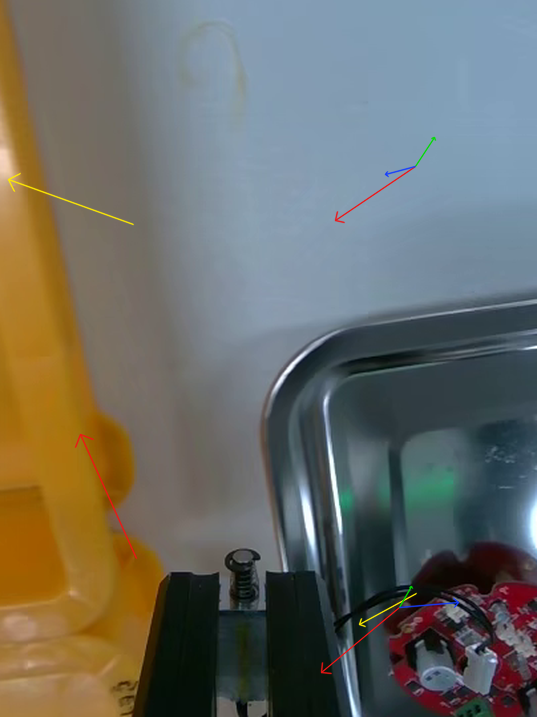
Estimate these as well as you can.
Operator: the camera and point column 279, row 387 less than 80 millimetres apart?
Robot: no
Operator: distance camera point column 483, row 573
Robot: approx. 247 millimetres
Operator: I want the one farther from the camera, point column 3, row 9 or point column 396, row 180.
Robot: point column 396, row 180
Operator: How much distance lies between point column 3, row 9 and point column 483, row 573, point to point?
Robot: approx. 277 millimetres
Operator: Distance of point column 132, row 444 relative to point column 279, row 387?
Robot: approx. 76 millimetres
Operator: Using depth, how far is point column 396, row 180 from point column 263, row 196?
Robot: approx. 50 millimetres
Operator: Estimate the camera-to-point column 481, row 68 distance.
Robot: approx. 183 millimetres
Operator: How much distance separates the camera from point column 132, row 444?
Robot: approx. 219 millimetres
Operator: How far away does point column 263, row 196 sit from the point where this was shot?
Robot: approx. 192 millimetres
